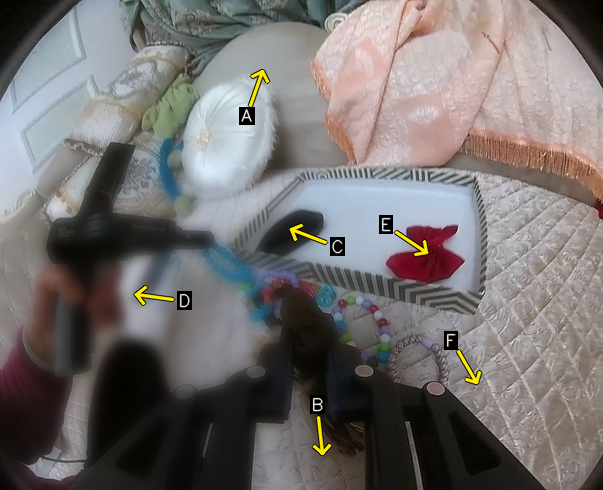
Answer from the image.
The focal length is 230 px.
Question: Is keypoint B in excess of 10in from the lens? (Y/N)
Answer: N

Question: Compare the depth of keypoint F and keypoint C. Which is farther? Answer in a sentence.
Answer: Keypoint C is the farther one.

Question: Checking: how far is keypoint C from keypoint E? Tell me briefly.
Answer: About 7.1in apart.

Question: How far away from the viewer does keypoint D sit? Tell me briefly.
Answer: 16.2in.

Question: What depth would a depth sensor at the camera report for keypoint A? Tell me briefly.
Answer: Around 18.7in.

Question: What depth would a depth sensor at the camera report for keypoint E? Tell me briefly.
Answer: Around 8.6in.

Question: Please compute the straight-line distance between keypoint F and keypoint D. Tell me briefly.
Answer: approx 22.8in

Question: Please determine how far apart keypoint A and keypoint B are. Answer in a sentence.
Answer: I'd say 30.9in.

